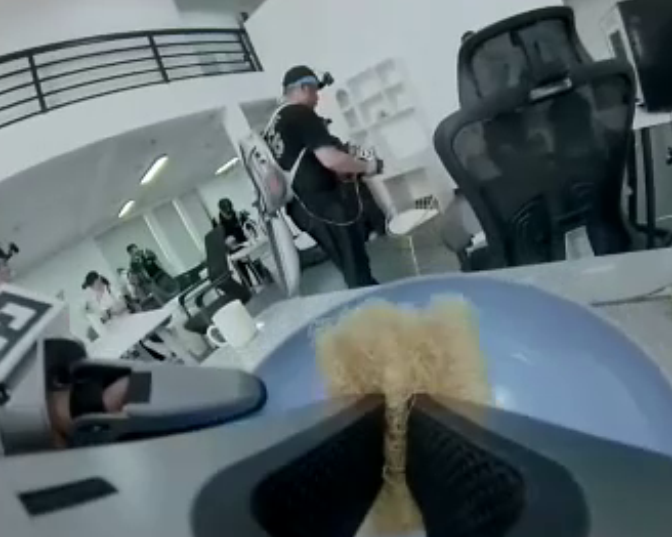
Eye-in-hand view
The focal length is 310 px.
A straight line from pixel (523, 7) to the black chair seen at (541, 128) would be 3.1 metres long.
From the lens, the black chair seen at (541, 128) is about 0.5 metres away.
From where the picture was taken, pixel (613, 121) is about 0.5 metres away.
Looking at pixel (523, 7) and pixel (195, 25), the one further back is pixel (195, 25).
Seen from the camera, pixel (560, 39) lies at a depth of 0.4 metres.
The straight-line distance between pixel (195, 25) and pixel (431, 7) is 3.4 metres.
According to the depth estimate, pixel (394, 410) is 0.1 metres from the camera.
